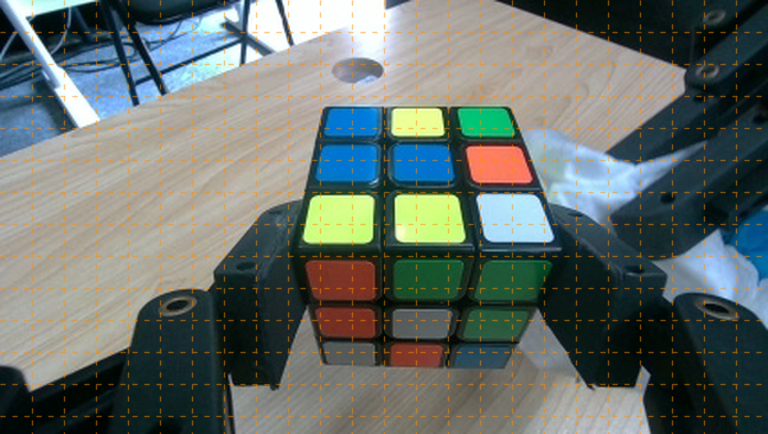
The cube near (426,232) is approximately 5.0cm in width.
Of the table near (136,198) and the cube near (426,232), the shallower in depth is the cube.
